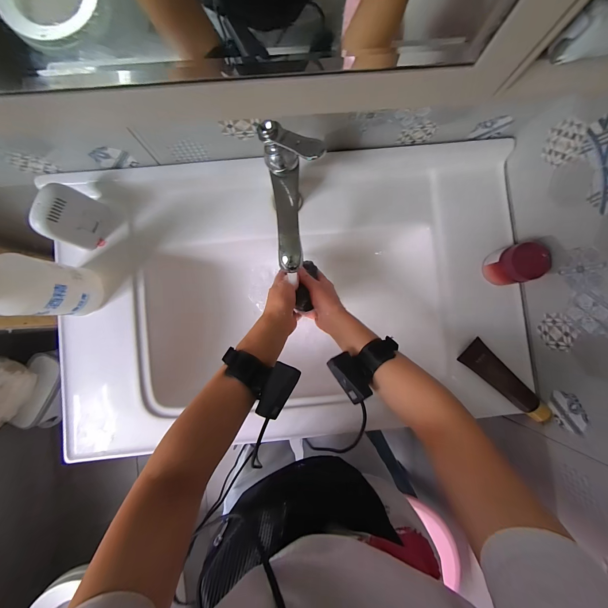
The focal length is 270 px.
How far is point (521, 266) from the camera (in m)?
0.414
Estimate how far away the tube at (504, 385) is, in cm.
45.0
